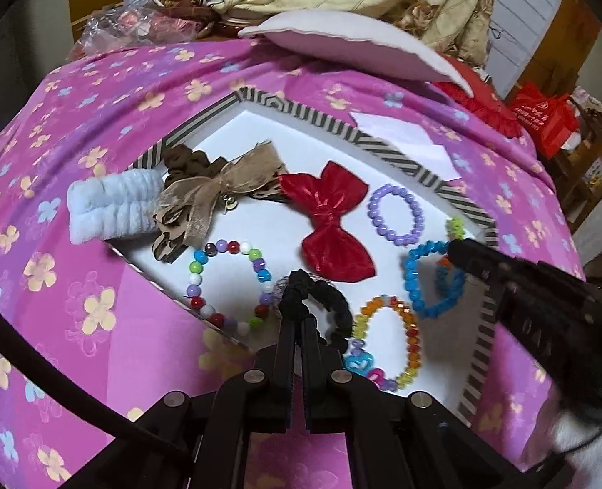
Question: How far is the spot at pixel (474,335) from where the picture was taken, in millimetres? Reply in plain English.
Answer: Measured from the camera, the spot at pixel (474,335) is 176 millimetres away.

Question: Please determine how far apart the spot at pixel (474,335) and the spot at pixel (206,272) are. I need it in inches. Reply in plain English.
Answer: The actual distance between the spot at pixel (474,335) and the spot at pixel (206,272) is close to 9.1 inches.

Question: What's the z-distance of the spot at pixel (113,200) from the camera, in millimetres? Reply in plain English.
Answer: Measured from the camera, the spot at pixel (113,200) is 135 millimetres away.

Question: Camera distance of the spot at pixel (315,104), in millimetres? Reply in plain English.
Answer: From the lens, the spot at pixel (315,104) is about 323 millimetres away.

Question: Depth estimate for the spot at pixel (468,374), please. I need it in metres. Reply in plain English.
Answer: From the lens, the spot at pixel (468,374) is about 0.154 metres away.

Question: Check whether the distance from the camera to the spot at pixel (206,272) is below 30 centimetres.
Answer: yes

